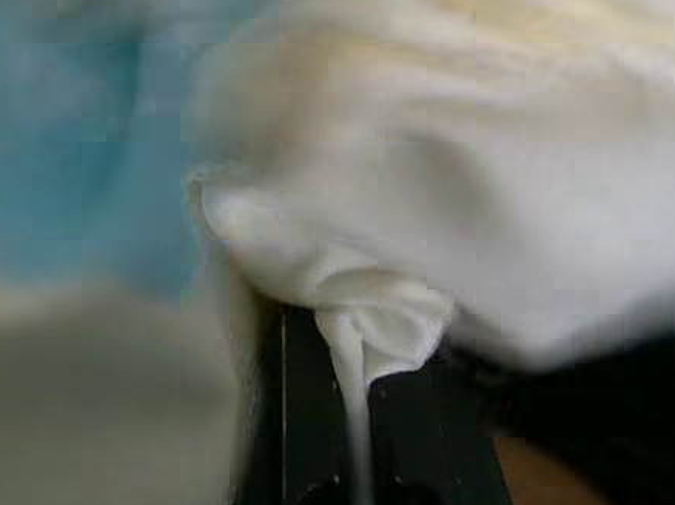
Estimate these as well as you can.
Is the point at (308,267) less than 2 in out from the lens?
no
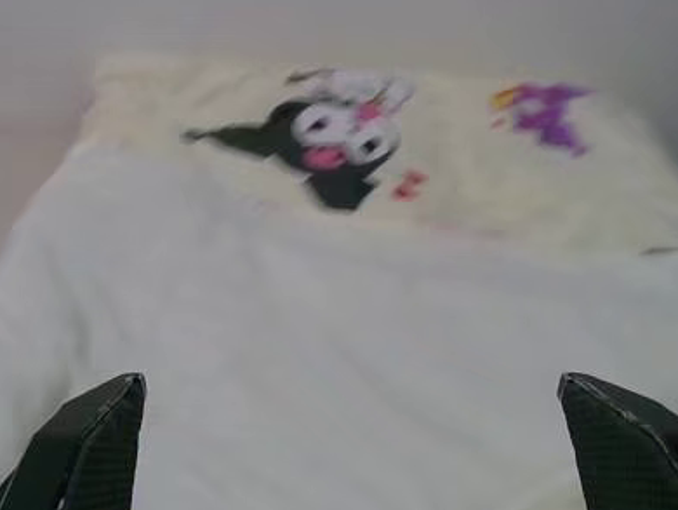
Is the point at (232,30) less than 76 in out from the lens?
yes
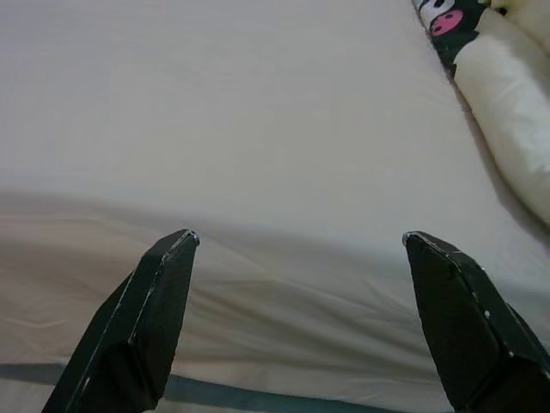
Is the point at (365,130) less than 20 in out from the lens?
yes
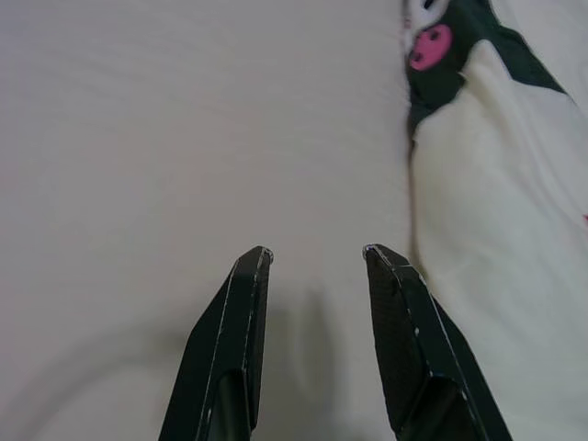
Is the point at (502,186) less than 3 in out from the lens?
no
